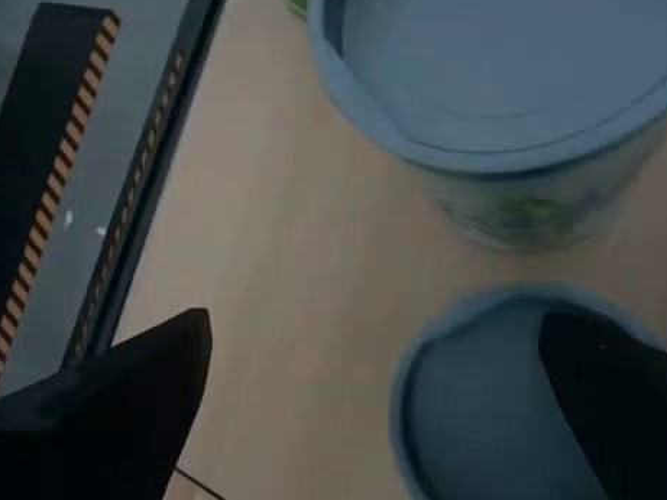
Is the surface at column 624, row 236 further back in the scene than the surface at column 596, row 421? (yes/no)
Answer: yes
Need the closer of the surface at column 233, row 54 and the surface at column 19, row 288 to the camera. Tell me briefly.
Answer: That would be the surface at column 233, row 54.
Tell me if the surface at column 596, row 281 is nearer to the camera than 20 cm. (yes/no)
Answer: yes
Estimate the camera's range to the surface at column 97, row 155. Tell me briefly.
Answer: I'd estimate 149.5 cm.
